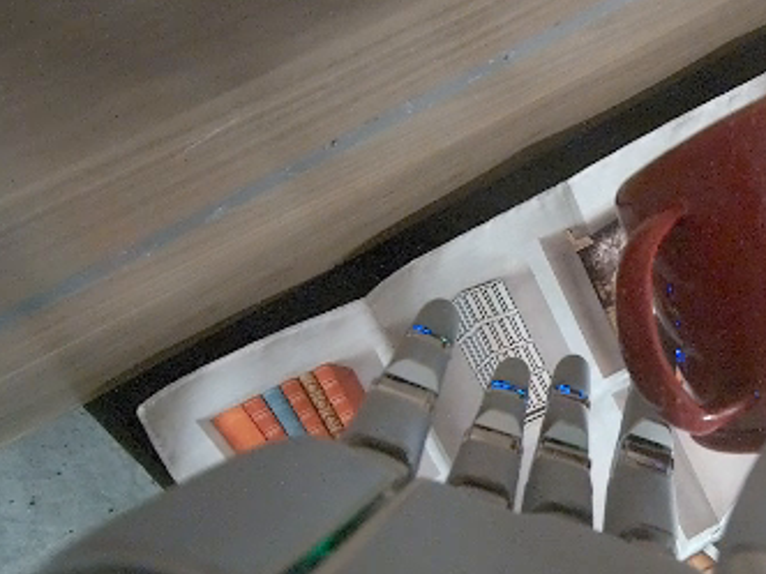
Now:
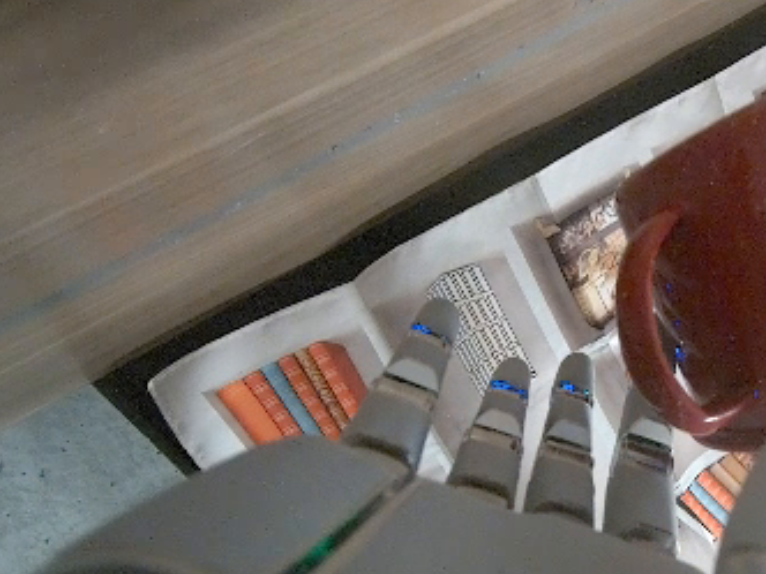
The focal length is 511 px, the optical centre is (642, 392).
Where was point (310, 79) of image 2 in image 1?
[289, 47]
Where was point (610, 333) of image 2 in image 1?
hidden
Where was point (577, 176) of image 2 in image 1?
[614, 182]
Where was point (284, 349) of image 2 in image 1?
[288, 372]
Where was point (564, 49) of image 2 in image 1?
[607, 31]
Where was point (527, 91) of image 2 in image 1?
[562, 82]
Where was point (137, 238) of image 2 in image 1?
[91, 251]
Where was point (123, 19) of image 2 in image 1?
out of view
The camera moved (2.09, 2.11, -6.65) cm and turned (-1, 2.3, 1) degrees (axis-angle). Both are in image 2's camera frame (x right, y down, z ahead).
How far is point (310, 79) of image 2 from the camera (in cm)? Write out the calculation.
Same point in image 1: (289, 47)
Lens distortion: small, but non-square pixels can throw off triangulation
Estimated depth: about 25.0 cm
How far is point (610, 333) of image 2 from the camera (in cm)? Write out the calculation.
Same point in image 1: hidden, so can't triangulate
Estimated depth: about 60.6 cm
